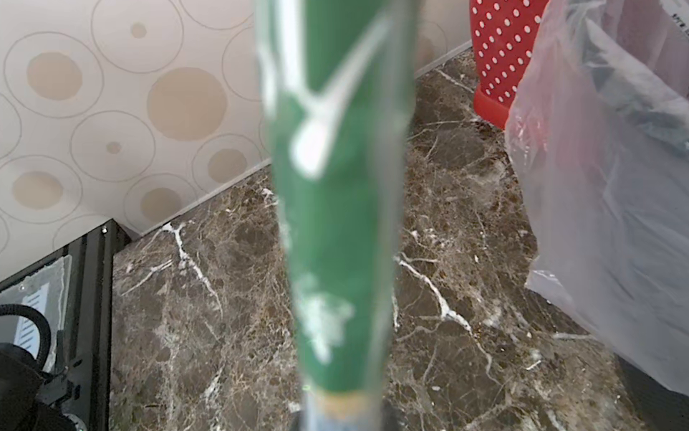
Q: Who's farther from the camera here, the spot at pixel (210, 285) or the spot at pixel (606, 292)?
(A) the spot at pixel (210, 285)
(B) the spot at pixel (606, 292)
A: (A) the spot at pixel (210, 285)
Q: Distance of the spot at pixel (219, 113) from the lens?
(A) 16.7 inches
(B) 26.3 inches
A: (B) 26.3 inches
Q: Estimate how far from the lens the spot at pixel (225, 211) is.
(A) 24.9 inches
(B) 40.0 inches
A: (A) 24.9 inches
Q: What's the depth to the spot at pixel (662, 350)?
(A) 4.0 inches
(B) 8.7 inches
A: (B) 8.7 inches
